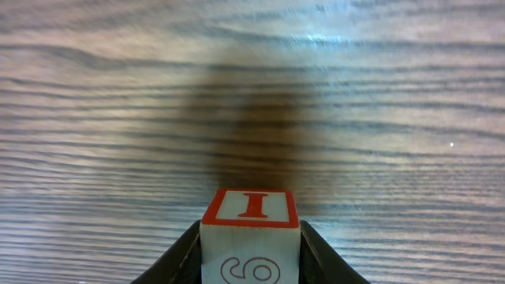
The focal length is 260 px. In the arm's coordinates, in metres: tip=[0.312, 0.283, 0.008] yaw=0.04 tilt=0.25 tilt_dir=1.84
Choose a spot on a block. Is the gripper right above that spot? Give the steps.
Block: at (249, 225)
Where the gripper would land: (249, 235)
Offset right in the image ≈ 0.001 m
Offset up in the image ≈ 0.012 m
Image right, in the arm's axes = (cos(yaw), sin(yaw)) = (cos(0.04), sin(0.04)) = (0.999, 0.040)
Image up, in the arm's axes = (-sin(yaw), cos(yaw)) = (-0.040, 0.999)
Move = offset right * image right + offset up * image up = 0.001 * (0.999, 0.040) + 0.012 * (-0.040, 0.999) = (0.001, 0.012) m
Goal = tip + move = (0.312, 0.283) + (0.001, 0.012) = (0.313, 0.295) m
Distance to move = sqrt(0.001^2 + 0.012^2) = 0.012 m
Lined up (within 0.02 m)? 0.012 < 0.02, so yes
